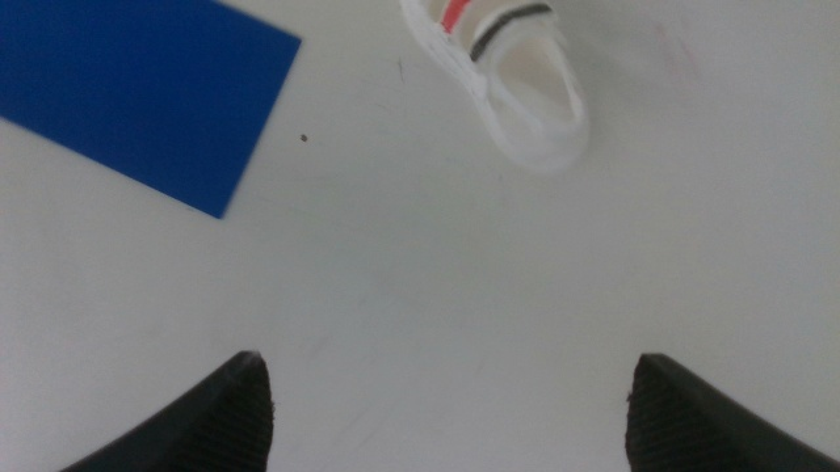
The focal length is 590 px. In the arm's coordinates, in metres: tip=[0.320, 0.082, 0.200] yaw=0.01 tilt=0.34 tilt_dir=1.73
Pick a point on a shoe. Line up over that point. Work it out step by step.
Shoe: pixel (505, 66)
Where the gripper would land: (452, 288)
Offset right in the image ≈ 0.026 m
Offset up in the image ≈ 0.116 m
Image right, in the arm's axes = (cos(yaw), sin(yaw)) = (cos(0.01), sin(0.01)) = (1.000, 0.010)
Image up, in the arm's axes = (-sin(yaw), cos(yaw)) = (-0.010, 1.000)
Move = offset right × image right + offset up × image up = 0.026 × (1.000, 0.010) + 0.116 × (-0.010, 1.000) = (0.025, 0.116) m
New position = tip + move = (0.320, 0.082) + (0.025, 0.116) = (0.345, 0.198) m
Distance to move = √(0.025² + 0.116²) = 0.119 m
Lined up before moving (within 0.02 m)? 0.119 ≥ 0.02, so no
